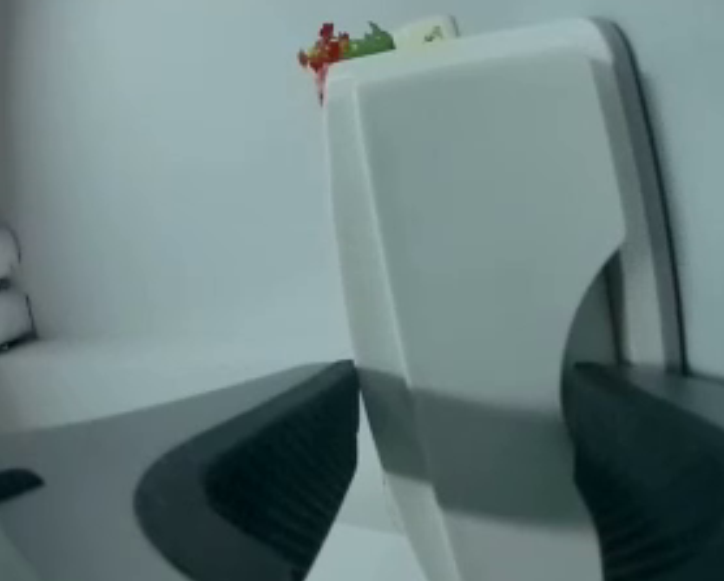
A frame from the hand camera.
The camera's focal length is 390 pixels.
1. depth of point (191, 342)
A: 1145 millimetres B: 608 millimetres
A: 1145 millimetres
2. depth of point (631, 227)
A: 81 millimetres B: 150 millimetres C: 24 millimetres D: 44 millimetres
A: 81 millimetres
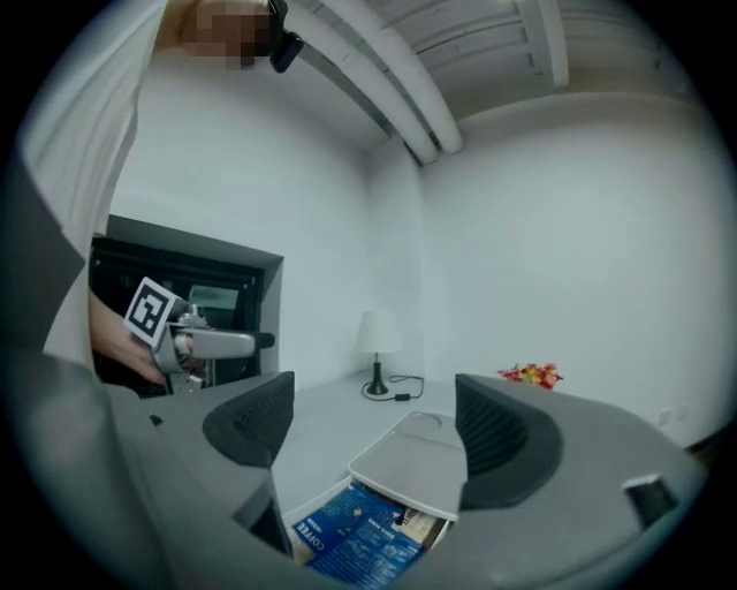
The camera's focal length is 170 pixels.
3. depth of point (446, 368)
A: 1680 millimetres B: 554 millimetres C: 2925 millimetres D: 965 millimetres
D: 965 millimetres
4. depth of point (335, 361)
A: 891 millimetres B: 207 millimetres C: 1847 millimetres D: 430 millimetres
A: 891 millimetres
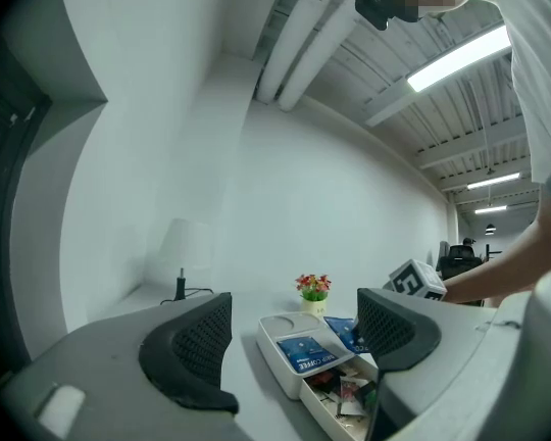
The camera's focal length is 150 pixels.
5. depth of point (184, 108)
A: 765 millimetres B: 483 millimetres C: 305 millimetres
A: 765 millimetres
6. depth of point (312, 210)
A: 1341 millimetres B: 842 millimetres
A: 1341 millimetres
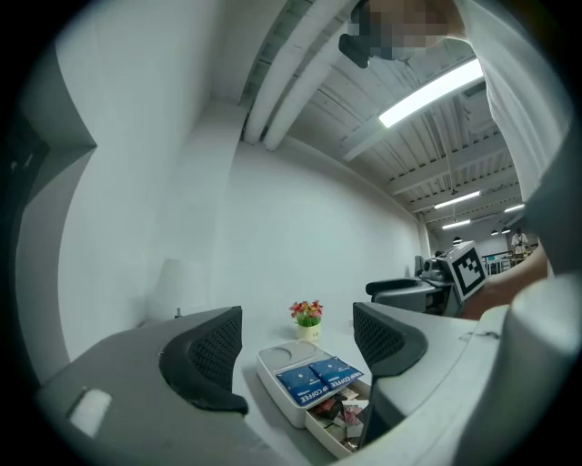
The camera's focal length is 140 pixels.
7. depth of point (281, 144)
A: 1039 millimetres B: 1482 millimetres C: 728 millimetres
B: 1482 millimetres
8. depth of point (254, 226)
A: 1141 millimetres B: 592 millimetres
A: 1141 millimetres
